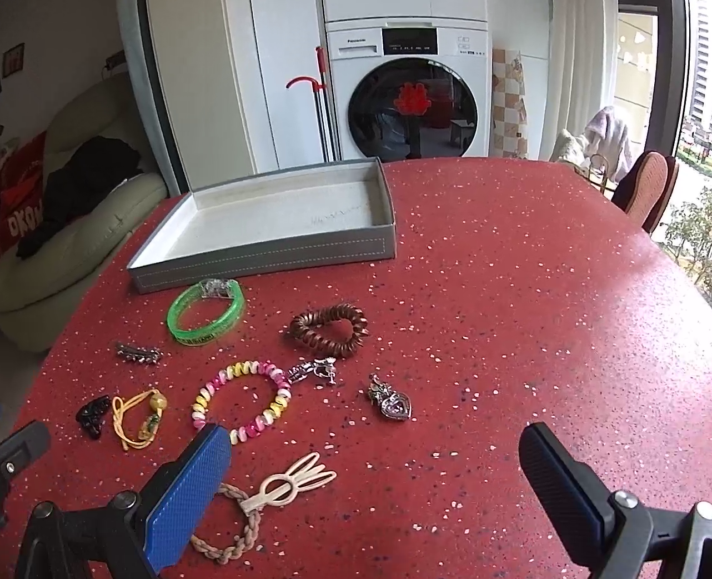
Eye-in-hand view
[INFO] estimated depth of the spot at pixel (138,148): 116.9 cm
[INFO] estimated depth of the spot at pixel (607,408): 17.1 cm
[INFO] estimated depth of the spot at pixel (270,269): 32.2 cm
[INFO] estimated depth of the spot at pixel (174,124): 92.4 cm
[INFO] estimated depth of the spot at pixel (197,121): 92.6 cm
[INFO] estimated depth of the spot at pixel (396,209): 40.0 cm
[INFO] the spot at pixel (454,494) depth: 15.1 cm
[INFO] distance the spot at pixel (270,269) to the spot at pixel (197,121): 91.5 cm
